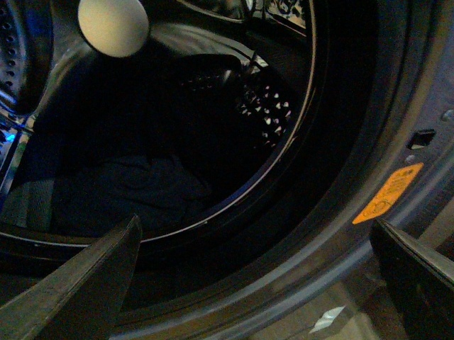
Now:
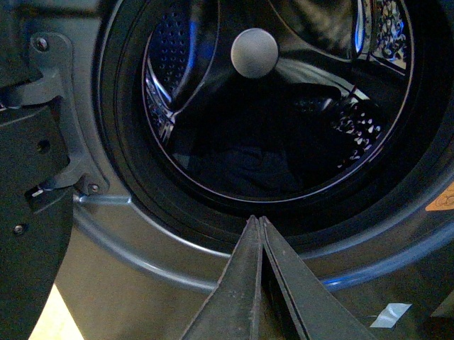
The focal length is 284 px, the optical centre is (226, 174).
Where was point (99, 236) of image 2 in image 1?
out of view
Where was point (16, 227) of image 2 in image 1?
out of view
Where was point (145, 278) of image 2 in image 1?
out of view
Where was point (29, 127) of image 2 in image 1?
out of view
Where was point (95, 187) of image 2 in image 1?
out of view
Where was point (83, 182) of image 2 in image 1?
out of view
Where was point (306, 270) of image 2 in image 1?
on the gripper
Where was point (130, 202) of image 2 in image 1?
out of view
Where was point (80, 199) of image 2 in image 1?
out of view
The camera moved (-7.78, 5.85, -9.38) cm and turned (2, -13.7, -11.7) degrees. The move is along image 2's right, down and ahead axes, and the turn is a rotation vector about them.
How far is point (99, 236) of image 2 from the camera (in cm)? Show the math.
In image 1: out of view, so can't triangulate
Depth ≈ 34.1 cm
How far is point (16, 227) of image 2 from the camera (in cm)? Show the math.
In image 1: out of view, so can't triangulate
Depth ≈ 23.4 cm
